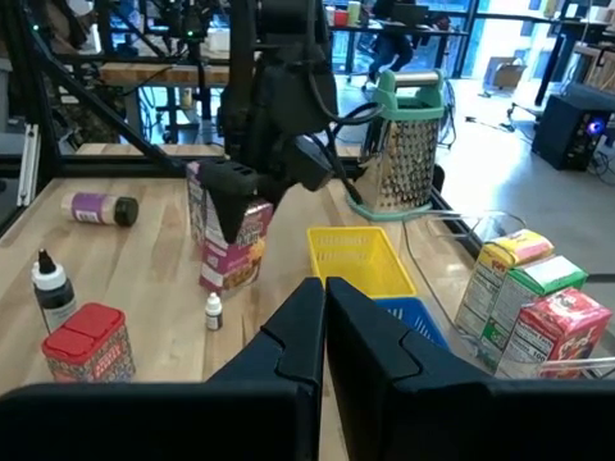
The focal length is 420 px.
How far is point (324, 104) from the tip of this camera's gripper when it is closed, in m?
0.296

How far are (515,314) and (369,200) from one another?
38.4 cm

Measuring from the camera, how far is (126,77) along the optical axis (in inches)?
63.33

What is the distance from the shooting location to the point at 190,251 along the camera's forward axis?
61.4 cm

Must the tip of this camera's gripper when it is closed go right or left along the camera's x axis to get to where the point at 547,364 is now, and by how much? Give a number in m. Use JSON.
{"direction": "right", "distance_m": 0.195}

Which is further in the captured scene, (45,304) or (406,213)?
(406,213)

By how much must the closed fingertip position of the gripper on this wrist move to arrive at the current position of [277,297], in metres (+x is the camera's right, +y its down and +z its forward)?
(-0.046, 0.069, 0.434)

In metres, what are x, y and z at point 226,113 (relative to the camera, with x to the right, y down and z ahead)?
(-0.089, -0.128, 0.451)

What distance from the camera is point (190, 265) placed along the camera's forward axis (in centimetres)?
58.7

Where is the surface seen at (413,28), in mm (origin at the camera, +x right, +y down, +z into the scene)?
(938, -1795, 3720)

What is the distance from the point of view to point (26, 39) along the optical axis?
0.661m

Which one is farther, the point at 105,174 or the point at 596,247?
the point at 596,247

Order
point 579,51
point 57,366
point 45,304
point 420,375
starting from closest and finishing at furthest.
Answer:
point 420,375
point 57,366
point 45,304
point 579,51

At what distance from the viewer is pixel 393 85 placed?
0.648 metres

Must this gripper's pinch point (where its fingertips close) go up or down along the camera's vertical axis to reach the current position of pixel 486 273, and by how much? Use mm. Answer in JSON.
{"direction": "down", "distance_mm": 25}

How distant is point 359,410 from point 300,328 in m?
0.018

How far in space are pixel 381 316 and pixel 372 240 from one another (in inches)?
20.83

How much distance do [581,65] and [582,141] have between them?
34.25 inches

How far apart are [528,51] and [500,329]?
5.170 meters

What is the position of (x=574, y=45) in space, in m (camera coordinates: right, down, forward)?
(2.221, -1.540, 3.512)

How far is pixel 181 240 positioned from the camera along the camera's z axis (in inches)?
25.16

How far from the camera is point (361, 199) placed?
2.512ft

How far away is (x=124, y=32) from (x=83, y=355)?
1.764 meters

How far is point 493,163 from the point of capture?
10.719ft

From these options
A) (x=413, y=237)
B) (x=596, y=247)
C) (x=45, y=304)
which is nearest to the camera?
(x=45, y=304)

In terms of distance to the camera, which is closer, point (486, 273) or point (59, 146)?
point (486, 273)

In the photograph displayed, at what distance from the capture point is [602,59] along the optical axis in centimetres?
316.9
